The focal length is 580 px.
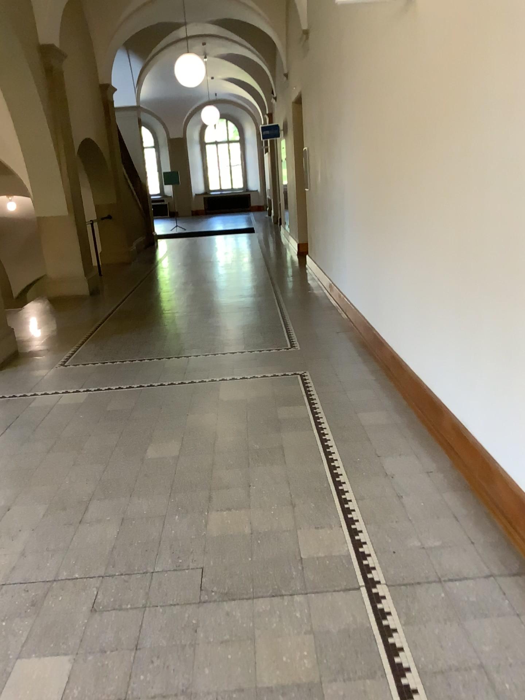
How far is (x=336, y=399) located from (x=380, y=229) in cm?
127

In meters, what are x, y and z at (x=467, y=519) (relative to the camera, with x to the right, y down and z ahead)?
(0.90, 0.77, 2.53)

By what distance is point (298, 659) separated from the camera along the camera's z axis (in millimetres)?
1866

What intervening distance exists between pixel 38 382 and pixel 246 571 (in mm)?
3039

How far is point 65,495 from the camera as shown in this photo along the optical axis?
2957mm

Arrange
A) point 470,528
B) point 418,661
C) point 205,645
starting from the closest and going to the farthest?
point 418,661
point 205,645
point 470,528

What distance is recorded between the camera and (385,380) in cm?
428

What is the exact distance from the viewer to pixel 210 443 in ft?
11.2

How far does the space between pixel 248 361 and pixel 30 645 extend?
305 cm

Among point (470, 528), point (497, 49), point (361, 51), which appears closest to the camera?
point (497, 49)

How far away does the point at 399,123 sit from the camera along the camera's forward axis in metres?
3.55

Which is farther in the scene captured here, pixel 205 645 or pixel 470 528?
pixel 470 528

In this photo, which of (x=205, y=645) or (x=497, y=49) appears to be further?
(x=497, y=49)

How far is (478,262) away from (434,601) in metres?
1.41

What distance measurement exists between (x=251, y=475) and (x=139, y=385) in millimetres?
1730

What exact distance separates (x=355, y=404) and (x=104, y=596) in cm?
212

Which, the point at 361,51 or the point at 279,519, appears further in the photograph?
the point at 361,51

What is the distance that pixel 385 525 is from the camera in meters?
2.53

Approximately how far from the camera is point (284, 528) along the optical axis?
101 inches

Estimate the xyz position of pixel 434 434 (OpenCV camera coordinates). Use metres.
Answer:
(0.96, 0.51, 3.22)

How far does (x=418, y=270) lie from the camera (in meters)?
3.40

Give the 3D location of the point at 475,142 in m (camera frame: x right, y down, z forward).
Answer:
(0.91, -0.85, 2.47)

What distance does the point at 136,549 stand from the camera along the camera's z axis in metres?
2.48
